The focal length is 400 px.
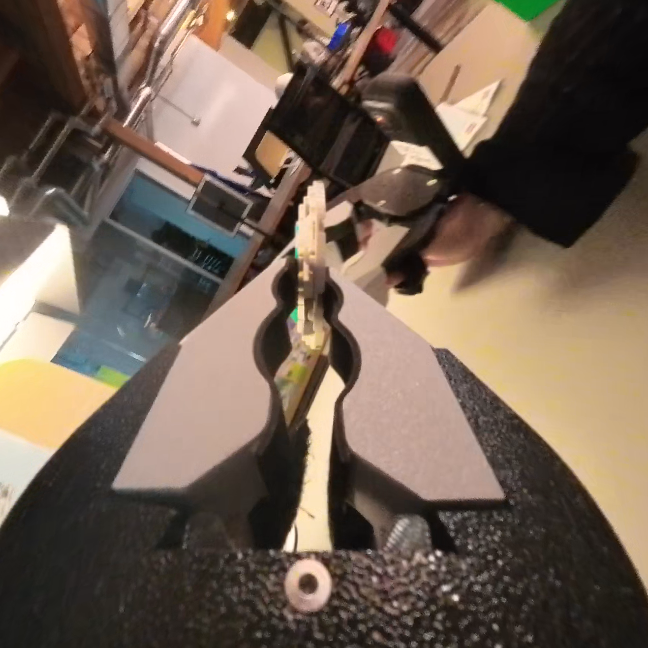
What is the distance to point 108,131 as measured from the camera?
4554mm

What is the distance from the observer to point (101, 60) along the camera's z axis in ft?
13.078

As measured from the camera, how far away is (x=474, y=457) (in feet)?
0.237

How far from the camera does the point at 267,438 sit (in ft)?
0.240

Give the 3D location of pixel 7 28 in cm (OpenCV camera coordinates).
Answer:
(-277.1, -259.3, 323.2)

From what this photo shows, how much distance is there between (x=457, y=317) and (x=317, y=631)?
357 mm

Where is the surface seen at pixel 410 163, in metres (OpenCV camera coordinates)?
(0.071, -0.135, 0.329)

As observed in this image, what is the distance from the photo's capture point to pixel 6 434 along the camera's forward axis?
1.368 ft

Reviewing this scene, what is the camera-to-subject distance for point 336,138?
88.15 inches

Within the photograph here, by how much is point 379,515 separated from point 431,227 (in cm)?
26.2

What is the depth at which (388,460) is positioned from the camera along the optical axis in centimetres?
7.1

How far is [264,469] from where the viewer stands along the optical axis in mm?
72

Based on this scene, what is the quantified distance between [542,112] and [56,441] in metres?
0.555

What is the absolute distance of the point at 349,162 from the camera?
2.274 meters

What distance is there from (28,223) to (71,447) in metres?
0.530

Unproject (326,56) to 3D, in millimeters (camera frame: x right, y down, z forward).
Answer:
(23, -2402, 3469)
